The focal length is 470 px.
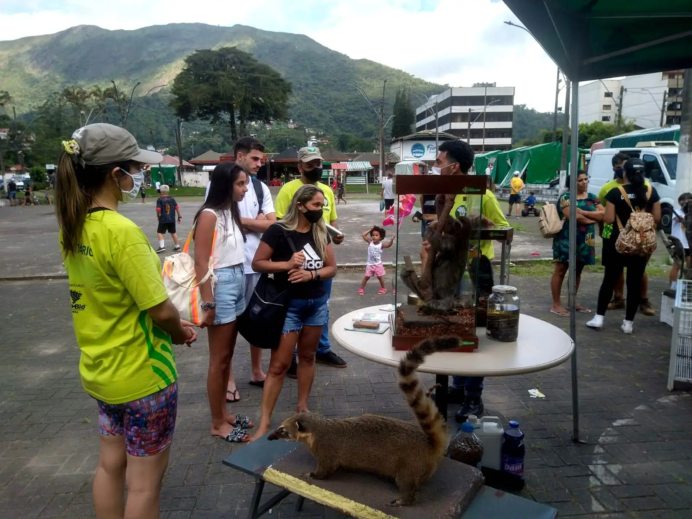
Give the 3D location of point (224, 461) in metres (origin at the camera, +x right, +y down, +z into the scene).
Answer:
(-0.60, 1.00, 2.34)

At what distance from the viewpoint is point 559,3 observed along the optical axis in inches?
99.7

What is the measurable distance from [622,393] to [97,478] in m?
4.07

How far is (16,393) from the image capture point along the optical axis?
4.30 metres

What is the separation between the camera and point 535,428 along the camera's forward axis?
11.8 feet

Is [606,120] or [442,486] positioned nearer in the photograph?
[442,486]

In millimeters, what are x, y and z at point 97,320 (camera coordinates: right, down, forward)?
(-1008, 248, 1915)

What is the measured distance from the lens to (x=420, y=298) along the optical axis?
274cm

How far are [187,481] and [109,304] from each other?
163 cm

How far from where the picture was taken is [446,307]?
2.65m

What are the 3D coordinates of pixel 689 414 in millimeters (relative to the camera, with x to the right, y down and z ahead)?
(2720, 1229, 3742)

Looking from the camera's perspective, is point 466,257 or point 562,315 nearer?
point 466,257

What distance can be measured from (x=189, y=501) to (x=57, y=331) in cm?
427

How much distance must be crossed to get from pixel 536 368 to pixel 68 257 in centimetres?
227

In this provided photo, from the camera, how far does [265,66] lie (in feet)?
174

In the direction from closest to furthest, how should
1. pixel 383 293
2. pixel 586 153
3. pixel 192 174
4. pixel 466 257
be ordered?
pixel 466 257 < pixel 383 293 < pixel 586 153 < pixel 192 174

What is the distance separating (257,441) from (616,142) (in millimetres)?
21371

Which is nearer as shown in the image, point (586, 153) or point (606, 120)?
point (586, 153)

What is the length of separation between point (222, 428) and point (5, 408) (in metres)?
2.06

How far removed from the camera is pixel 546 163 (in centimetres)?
2334

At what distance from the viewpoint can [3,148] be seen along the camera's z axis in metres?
58.1

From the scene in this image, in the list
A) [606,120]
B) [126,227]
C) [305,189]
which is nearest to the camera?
[126,227]

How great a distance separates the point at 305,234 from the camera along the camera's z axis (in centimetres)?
322
